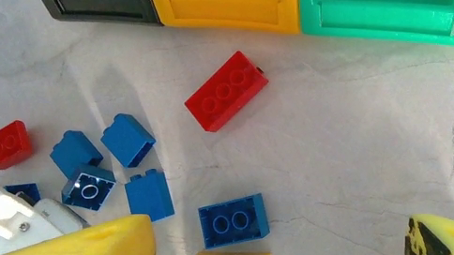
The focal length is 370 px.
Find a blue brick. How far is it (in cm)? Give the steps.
Position in the image: (236, 220)
Edges: (202, 229), (265, 214)
Size in the image = √((265 - 202)² + (229 - 214)²) = 65 px
Actual size ≈ 5.2 cm
Distance = focal length · actual size / size in the image = 370 · 5.2 / 65 = 29.6 cm
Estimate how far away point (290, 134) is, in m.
0.30
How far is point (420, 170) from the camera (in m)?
0.27
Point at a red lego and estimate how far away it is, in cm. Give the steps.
Position in the image: (238, 79)
Edges: (197, 120), (253, 65)
Size in the image = √((253 - 197)² + (120 - 65)²) = 78 px
Actual size ≈ 6.5 cm
Distance = focal length · actual size / size in the image = 370 · 6.5 / 78 = 30.8 cm
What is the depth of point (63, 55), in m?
0.38
